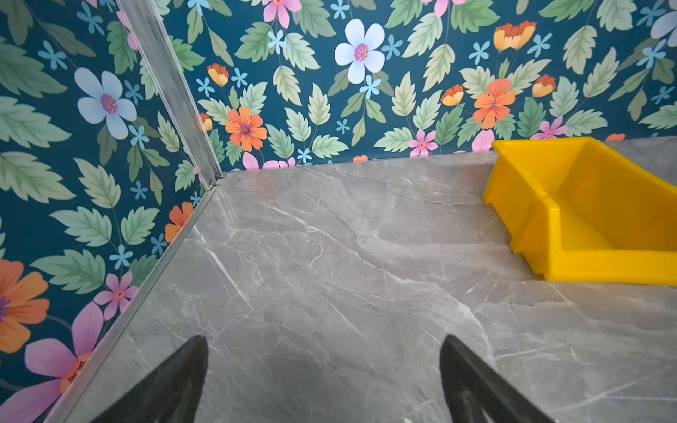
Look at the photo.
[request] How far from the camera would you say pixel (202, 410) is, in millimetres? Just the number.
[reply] 206
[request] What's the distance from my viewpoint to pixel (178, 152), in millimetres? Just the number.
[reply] 480
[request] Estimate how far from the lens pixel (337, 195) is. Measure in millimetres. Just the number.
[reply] 425
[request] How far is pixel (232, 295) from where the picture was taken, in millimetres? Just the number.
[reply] 292
